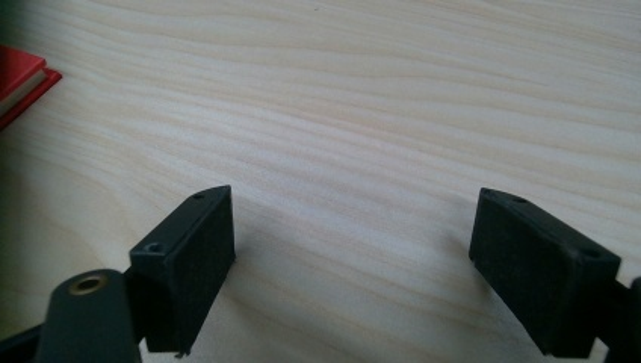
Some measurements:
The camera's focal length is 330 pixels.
[INFO] distance from camera to the surface at (555, 176): 11.7 cm
[INFO] distance from camera to the surface at (141, 153): 12.2 cm
[INFO] distance from camera to the surface at (313, 74): 14.2 cm
[INFO] distance from camera to the surface at (425, 276): 9.9 cm
[INFO] distance from camera to the surface at (495, 170): 11.8 cm
[INFO] distance from camera to the surface at (156, 180): 11.6 cm
